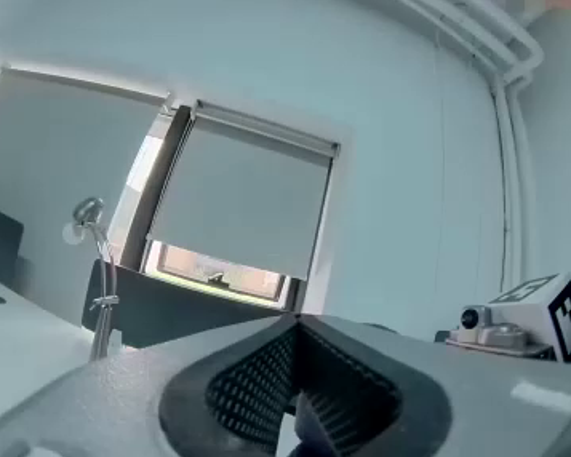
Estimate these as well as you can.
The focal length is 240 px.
From the lens, pixel column 333, row 166 is about 1.082 metres away.
In this image, the depth of pixel column 173, row 195 is roughly 0.967 metres.
Straight-line distance, pixel column 333, row 166 to pixel column 173, row 195: 0.721 metres.
Relative to the camera, pixel column 259, row 15 sits at a depth of 0.968 metres.
In camera coordinates, pixel column 371, row 245 has a depth of 0.915 metres.
The camera's distance to pixel column 458, row 315 comes out to 0.968 metres.
Pixel column 319, row 290 is at a depth of 0.911 metres.
Pixel column 359, row 83 is at a depth of 1.009 metres.
